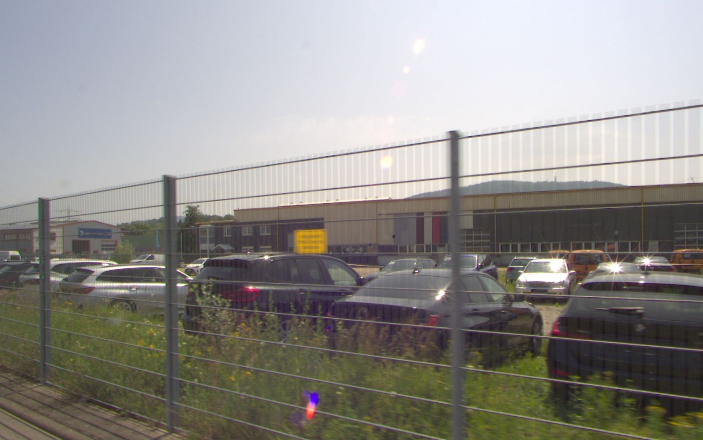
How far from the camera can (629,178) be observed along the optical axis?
204 cm

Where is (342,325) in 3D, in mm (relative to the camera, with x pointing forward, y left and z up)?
(5338, 101, -1206)

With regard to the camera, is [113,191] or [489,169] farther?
[113,191]

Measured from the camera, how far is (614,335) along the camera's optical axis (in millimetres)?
4179

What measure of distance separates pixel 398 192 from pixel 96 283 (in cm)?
1022

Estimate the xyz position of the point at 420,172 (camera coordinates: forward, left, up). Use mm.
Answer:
(2536, -379, 249)

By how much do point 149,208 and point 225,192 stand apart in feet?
3.19

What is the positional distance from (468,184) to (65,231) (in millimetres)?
4497

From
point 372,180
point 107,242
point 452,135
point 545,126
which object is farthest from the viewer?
point 107,242

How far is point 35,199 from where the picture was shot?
216 inches

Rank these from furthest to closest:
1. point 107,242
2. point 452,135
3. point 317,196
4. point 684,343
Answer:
point 107,242 → point 684,343 → point 317,196 → point 452,135

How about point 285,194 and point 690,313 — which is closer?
point 690,313

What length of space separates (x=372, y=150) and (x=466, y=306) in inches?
40.2

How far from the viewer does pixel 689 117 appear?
200 centimetres

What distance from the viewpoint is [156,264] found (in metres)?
3.84

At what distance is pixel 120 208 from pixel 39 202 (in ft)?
6.25

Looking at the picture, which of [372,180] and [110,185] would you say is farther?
[110,185]

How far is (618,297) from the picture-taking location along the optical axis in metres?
2.06

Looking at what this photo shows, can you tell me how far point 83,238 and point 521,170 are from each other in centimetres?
434

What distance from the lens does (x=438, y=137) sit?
99.2 inches

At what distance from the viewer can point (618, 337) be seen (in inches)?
163

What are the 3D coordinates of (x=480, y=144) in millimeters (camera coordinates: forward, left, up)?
(2425, -673, 373)

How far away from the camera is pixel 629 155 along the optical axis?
2.07 meters
